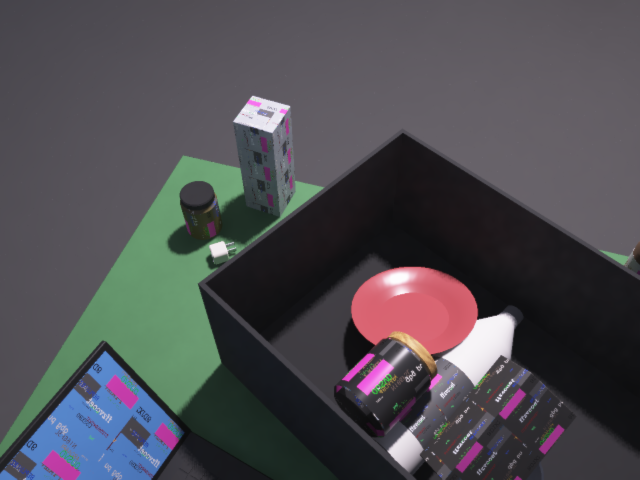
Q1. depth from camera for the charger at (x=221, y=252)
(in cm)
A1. Depth: 106.0 centimeters.

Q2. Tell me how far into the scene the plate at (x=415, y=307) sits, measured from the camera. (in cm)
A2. Estimated at 96.8 centimeters.

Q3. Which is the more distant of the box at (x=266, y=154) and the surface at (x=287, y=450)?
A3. The box at (x=266, y=154) is farther.

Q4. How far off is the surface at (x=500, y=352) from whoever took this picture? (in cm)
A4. The depth is 88.1 centimeters.

